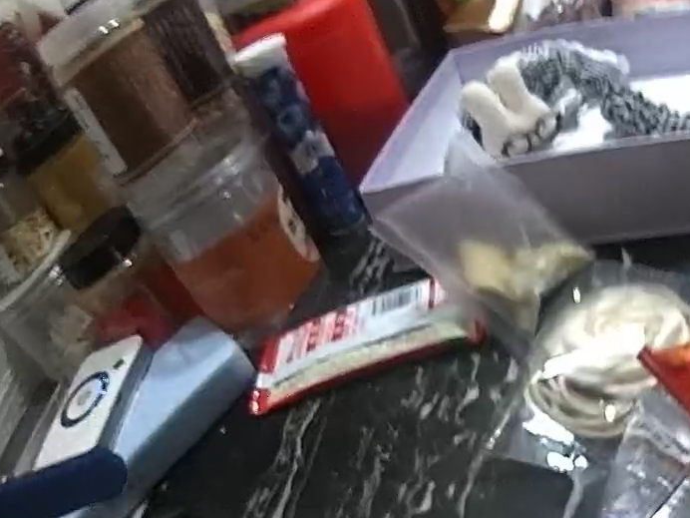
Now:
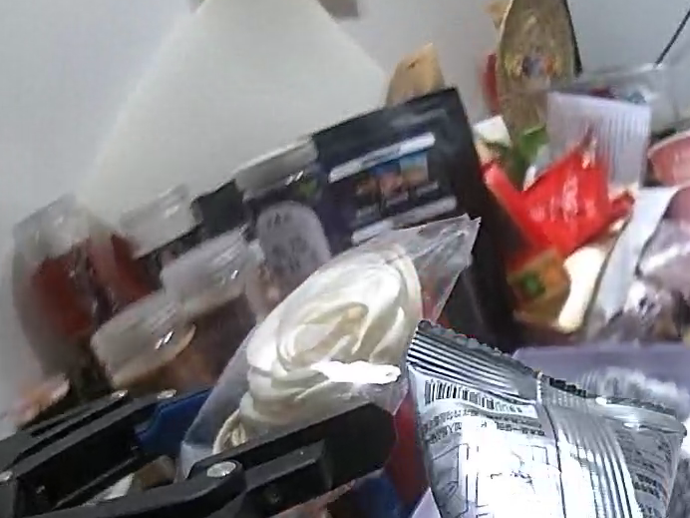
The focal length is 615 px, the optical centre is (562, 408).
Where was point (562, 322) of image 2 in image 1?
[492, 25]
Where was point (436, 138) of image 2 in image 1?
out of view
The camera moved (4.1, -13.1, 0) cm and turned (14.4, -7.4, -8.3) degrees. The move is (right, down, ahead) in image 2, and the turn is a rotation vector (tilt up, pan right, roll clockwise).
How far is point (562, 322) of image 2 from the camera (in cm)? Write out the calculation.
Match in image 1: (492, 25)
Lens distortion: too large to triangulate
Depth ≈ 51.3 cm
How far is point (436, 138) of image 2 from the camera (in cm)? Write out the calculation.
Match in image 1: out of view, so can't triangulate
Depth ≈ 44.1 cm
